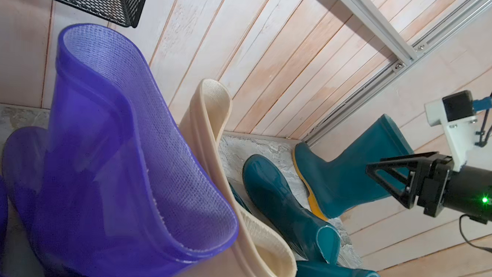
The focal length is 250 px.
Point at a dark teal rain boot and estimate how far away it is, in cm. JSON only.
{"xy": [340, 185], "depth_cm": 62.2}
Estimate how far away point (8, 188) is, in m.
0.282
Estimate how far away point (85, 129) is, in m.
0.160
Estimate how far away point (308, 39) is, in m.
0.509
